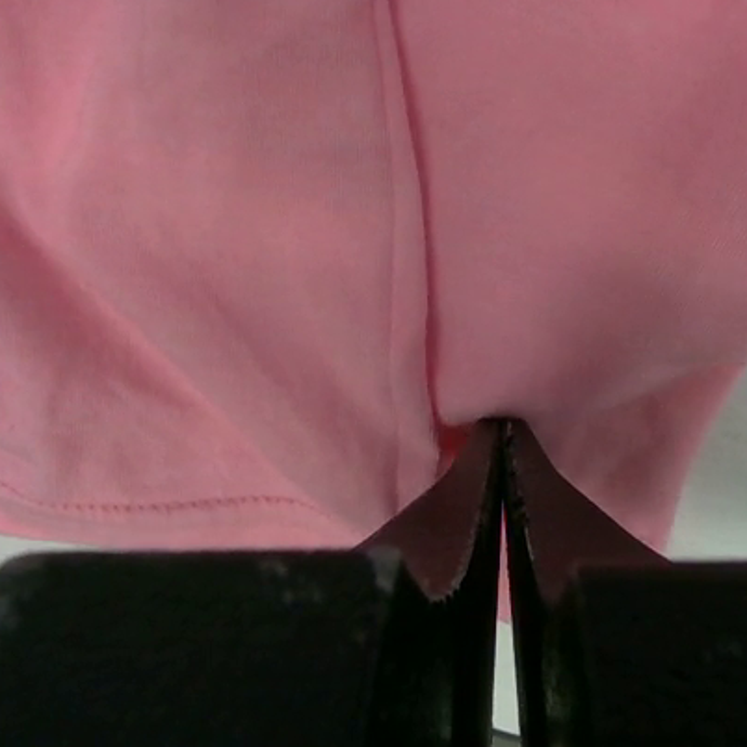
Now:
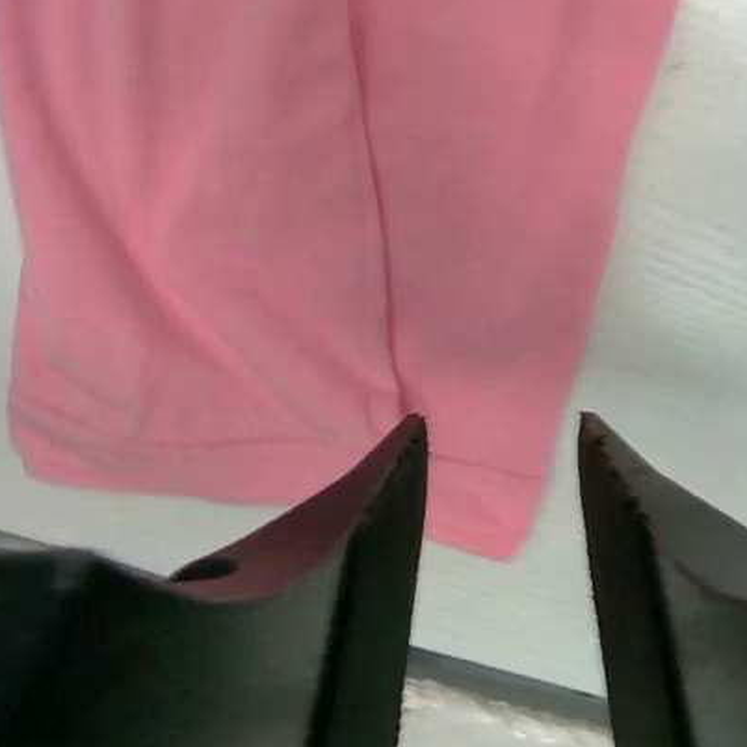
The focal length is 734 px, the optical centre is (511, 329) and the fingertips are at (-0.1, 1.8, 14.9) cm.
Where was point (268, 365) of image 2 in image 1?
[244, 397]
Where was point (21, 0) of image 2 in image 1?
out of view
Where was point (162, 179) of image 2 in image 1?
[51, 105]
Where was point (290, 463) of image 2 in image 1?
[285, 531]
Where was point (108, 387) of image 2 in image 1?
[1, 431]
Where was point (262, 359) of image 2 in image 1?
[235, 389]
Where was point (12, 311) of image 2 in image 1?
out of view
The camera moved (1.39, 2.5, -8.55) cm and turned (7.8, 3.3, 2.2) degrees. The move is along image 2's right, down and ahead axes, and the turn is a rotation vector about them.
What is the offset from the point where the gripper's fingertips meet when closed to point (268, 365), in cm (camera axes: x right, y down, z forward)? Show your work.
Same point in image 1: (244, 397)
Lens distortion: small
With the camera's turn undone = (244, 397) rotated by (-7.8, -3.3, -2.2) degrees = (193, 514)
Shift in y = 514 - 365 = 149 px
Pixels from centre = 514 - 329 = 185 px
Depth = (focal length * move down - pixels from centre * move ahead) / shift = (734 * 2.5 - 185 * (-8.55)) / 149 = (1835 - (-1581.75)) / 149 = 3416.75 / 149 = 22.9 cm
Right of the camera = (x - centre x) * depth / focal length = (268 - 511) * 22.9 / 734 = -7.6 cm
Down from the camera = (y - centre y) * depth / focal length = (365 - 329) * 22.9 / 734 = 1.1 cm
Offset = (right, down, depth) - fingertips = (-7.6, 1.1, 22.9) - (-0.1, 1.8, 14.9) = (-7.5, -0.7, 8.0) cm
Between the fingers? no
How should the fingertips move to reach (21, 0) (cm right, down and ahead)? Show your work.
Same point in image 1: out of view, so can't triangulate
Depth by eye: about 19.0 cm
Right of the camera: about -12.9 cm
Down from the camera: about -8.7 cm
Offset = (right, down, depth) - fingertips = (-12.9, -8.7, 19.0) - (-0.1, 1.8, 14.9) = (-12.8, -10.5, 4.1) cm
Between the fingers? no
